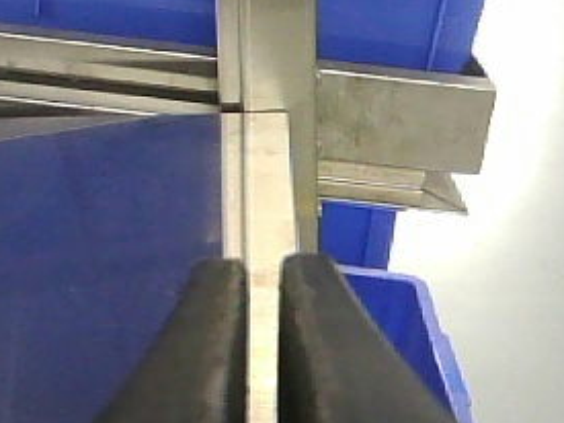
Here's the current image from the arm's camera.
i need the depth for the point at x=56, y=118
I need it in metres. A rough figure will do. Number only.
0.66
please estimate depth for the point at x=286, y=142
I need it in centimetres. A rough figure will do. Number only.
61
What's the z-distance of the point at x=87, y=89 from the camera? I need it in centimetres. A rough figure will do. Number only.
69
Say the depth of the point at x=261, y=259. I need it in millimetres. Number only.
494
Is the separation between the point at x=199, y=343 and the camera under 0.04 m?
No.
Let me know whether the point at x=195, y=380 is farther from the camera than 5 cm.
Yes.
